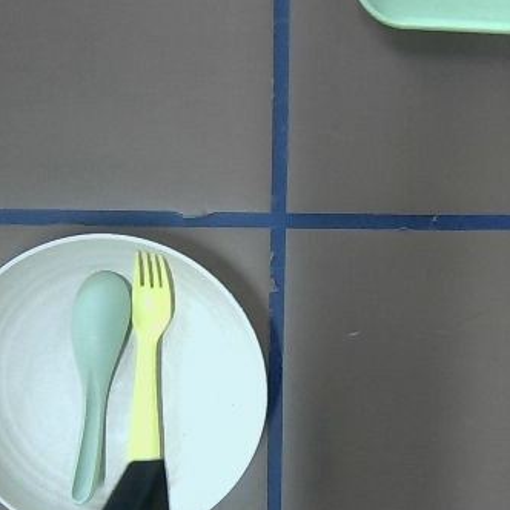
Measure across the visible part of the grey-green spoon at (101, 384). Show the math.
True size ≈ 14.0 cm
Endpoints: (101, 272), (101, 481)
Apparent size = 481 − 272 = 209 px
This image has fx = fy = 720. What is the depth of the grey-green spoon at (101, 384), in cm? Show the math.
Depth = focal length × true size / apparent size = 720 × 14.0 / 209 = 48.2 cm
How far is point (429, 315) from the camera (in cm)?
46.6
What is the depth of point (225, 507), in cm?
48.5
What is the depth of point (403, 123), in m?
0.444
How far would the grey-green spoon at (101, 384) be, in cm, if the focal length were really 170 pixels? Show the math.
Depth = focal length × true size / apparent size = 170 × 14.0 / 209 = 11.4 cm
